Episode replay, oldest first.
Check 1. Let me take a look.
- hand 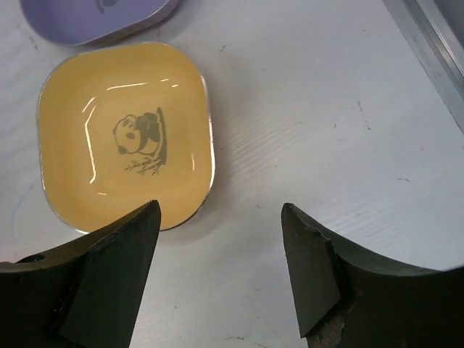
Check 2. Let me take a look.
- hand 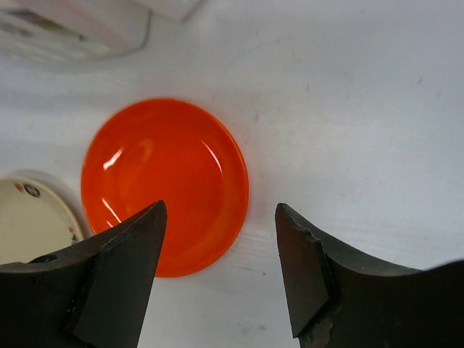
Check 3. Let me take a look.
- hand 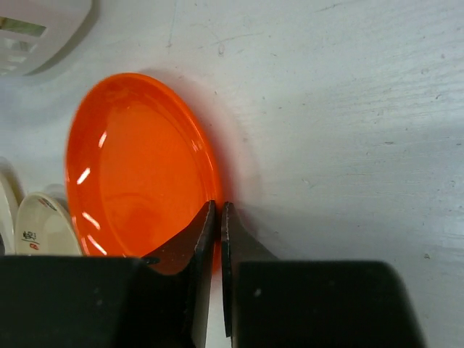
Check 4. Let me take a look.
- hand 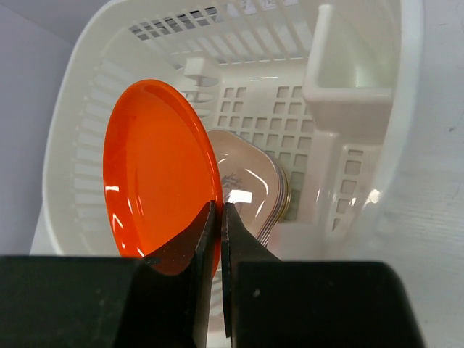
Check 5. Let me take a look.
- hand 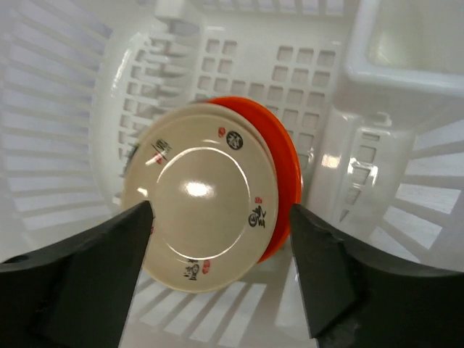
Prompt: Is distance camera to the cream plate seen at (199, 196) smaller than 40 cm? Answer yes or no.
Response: yes

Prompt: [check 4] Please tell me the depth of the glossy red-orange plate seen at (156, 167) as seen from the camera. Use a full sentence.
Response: From where the picture was taken, the glossy red-orange plate seen at (156, 167) is about 19.8 cm away.

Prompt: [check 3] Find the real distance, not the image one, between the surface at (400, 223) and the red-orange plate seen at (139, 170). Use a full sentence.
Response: The segment joining the surface at (400, 223) and the red-orange plate seen at (139, 170) has a length of 15.6 cm.

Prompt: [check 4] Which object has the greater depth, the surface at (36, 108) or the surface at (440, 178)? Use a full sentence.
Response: When the surface at (36, 108) and the surface at (440, 178) are compared by camera distance, the farther is the surface at (36, 108).

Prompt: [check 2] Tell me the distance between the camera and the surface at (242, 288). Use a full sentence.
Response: The camera sees the surface at (242, 288) at a depth of 24.5 cm.

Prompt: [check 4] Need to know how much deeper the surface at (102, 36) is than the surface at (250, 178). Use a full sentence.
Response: The front-to-back separation from the surface at (250, 178) back to the surface at (102, 36) is 7.5 cm.

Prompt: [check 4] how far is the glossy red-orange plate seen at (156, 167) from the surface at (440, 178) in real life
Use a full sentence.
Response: A straight line from the surface at (440, 178) to the glossy red-orange plate seen at (156, 167) would be 26.3 cm long.

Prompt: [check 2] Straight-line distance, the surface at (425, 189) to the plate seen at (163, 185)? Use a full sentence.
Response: As the crow flies, the surface at (425, 189) to the plate seen at (163, 185) is 21.0 cm.

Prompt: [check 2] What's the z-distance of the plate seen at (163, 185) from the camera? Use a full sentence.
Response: The camera is separated from the plate seen at (163, 185) by 25.1 cm.

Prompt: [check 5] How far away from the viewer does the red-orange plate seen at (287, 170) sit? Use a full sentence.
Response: The red-orange plate seen at (287, 170) has a depth from the camera of 21.1 cm.

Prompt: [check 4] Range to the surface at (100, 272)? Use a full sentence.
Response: The camera sees the surface at (100, 272) at a depth of 3.3 cm.

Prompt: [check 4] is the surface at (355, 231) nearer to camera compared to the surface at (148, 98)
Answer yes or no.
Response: yes

